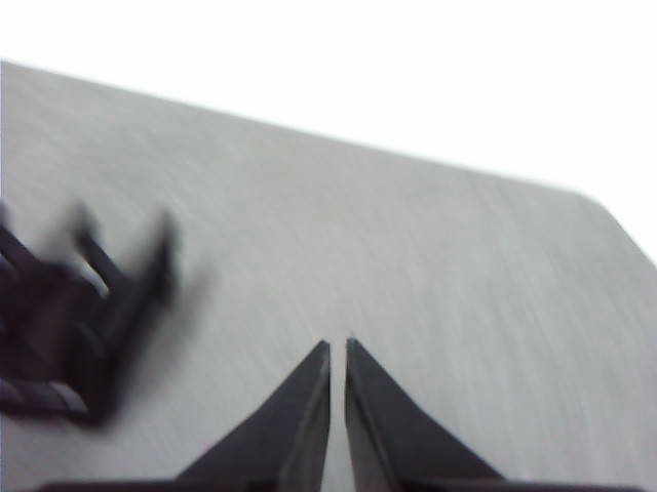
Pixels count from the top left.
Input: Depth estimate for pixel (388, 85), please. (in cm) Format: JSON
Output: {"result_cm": 66.0}
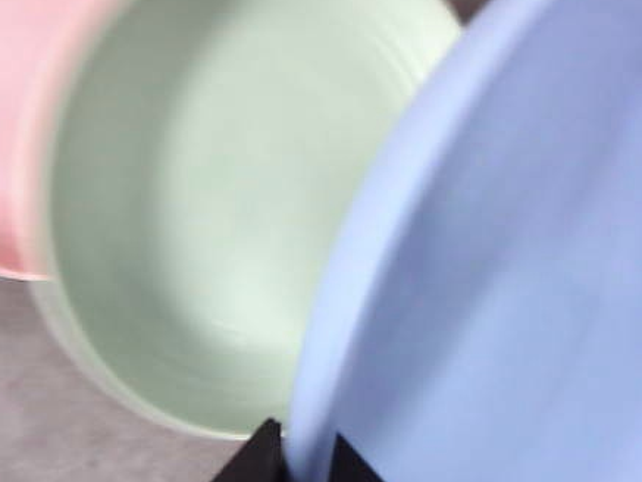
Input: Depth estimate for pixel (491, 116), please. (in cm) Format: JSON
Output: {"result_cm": 15.0}
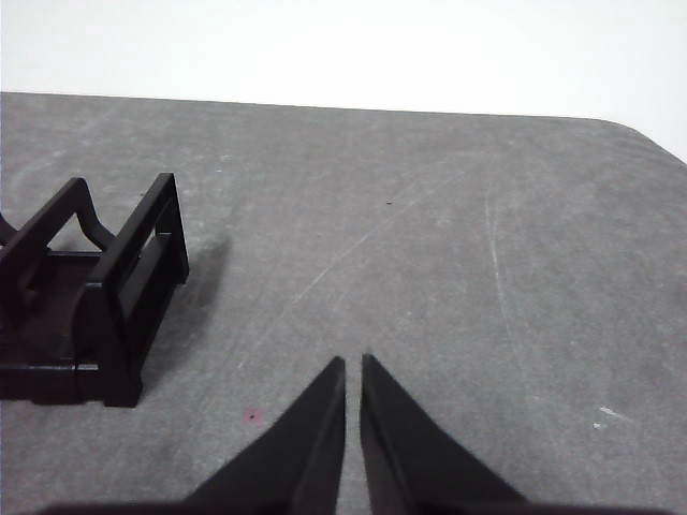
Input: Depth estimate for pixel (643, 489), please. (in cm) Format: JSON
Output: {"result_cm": 22.8}
